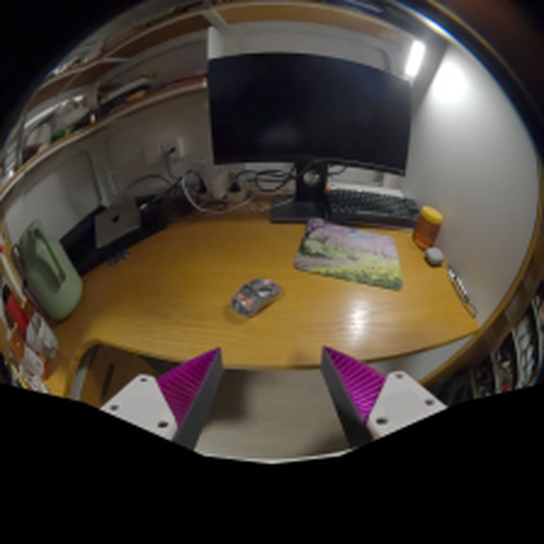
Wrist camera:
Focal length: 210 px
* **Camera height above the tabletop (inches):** 13
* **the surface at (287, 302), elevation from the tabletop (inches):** 0
